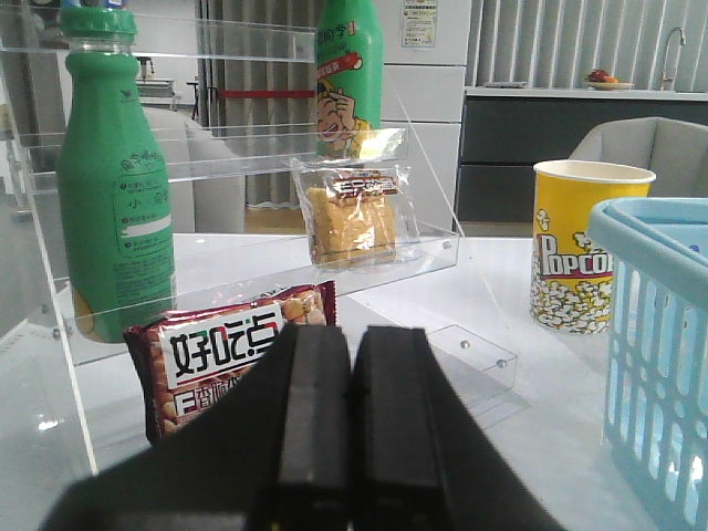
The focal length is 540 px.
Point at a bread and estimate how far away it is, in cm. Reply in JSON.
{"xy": [352, 216], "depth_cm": 46.5}
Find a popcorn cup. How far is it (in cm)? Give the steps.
Pixel: (575, 245)
Endpoints: (582, 334), (595, 161)
Span in the image = √((595 − 582)² + (334 − 161)²) = 173 px
Actual span ≈ 20.1 cm
Distance from the camera = focal length × actual span / span in the image = 540 × 20.1 / 173 = 62.7 cm
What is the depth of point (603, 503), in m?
0.368
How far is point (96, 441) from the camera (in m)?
0.417
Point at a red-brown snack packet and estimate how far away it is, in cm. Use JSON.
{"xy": [222, 354], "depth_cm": 34.1}
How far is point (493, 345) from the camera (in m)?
0.578
